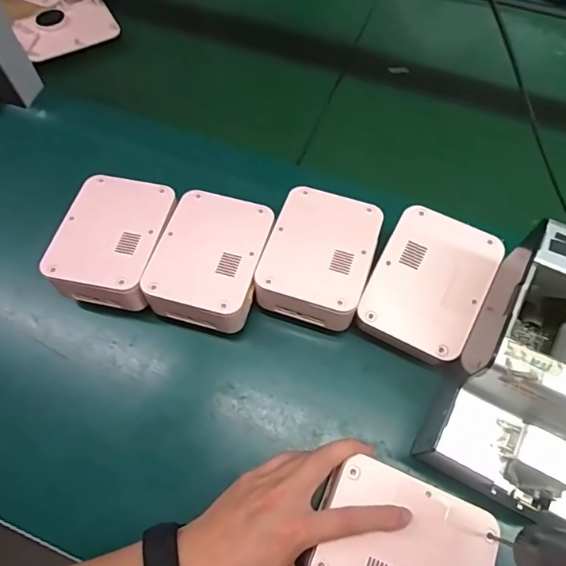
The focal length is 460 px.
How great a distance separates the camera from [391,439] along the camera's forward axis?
0.42 metres

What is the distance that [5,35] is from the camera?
519mm

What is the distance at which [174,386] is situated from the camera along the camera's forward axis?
44.9 centimetres

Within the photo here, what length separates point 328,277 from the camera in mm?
420

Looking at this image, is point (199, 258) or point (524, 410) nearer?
point (524, 410)

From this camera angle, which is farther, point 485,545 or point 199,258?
point 199,258

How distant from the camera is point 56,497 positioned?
43.4 centimetres

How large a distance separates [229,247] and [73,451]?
248 mm

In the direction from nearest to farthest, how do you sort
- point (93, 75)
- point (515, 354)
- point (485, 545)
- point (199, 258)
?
1. point (515, 354)
2. point (485, 545)
3. point (199, 258)
4. point (93, 75)

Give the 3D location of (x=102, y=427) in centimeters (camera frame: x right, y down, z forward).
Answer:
(-17.5, 14.1, 44.9)

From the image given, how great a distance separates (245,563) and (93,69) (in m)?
0.61

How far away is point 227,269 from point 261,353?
0.09 meters

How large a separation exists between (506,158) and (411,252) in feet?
0.92

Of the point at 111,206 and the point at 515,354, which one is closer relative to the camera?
the point at 515,354

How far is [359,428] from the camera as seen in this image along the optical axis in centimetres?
42.5

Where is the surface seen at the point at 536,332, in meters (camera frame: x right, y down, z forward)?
(0.217, 0.043, 0.396)

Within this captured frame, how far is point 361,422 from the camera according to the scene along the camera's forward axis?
42.7cm

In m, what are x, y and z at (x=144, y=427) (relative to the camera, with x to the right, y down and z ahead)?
(-0.133, 0.139, 0.445)

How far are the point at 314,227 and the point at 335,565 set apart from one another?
0.926 ft

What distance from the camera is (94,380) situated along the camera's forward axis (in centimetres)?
45.6

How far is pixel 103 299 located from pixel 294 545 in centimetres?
27.4

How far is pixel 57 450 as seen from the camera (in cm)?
44.8

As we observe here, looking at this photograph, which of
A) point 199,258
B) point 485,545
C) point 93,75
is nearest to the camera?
point 485,545
